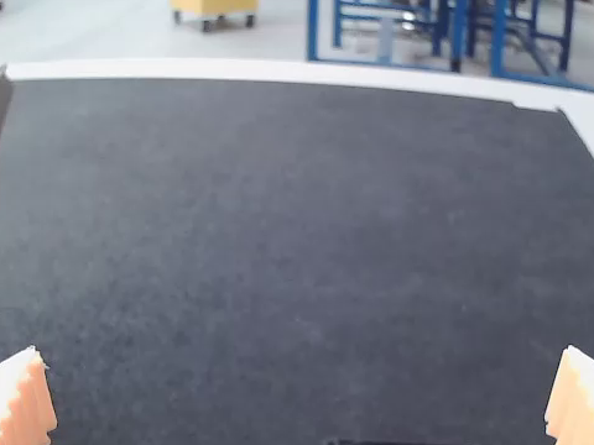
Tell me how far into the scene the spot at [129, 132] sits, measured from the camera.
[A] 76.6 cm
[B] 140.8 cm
A
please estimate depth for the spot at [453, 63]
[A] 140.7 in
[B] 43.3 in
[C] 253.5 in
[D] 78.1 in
A
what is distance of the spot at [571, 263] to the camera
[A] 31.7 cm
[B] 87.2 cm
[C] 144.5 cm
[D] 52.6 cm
D
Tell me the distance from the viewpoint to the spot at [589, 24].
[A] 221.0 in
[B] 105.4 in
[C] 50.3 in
A
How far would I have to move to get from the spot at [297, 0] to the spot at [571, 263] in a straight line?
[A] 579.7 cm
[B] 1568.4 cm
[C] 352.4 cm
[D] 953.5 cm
A
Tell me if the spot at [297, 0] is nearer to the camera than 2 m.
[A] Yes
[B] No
B
